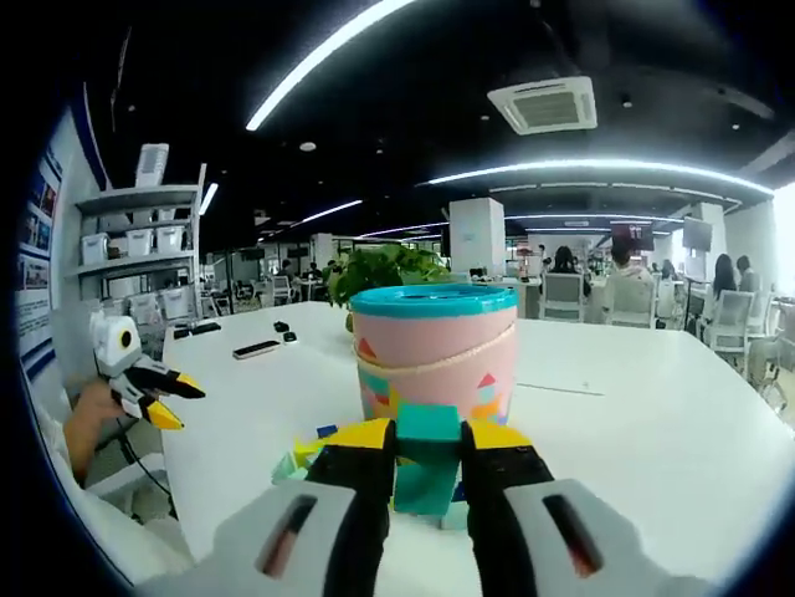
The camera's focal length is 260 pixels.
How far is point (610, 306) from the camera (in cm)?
190.6
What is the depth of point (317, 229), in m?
5.93
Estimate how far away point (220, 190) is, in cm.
337.3
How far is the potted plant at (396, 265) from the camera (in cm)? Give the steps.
Physical size ≈ 32.8 cm
Edges: (329, 283), (438, 255)
Size in pixels = sqrt((438 - 329)^2 + (283 - 255)^2) = 113 px
Distance = focal length * physical size / size in pixels = 260 * 32.8 / 113 = 75.5 cm
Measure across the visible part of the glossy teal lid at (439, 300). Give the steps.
Physical size ≈ 16.9 cm
Edges: (350, 304), (515, 298)
Size in pixels = sqrt((515 - 350)^2 + (304 - 298)^2) = 165 px
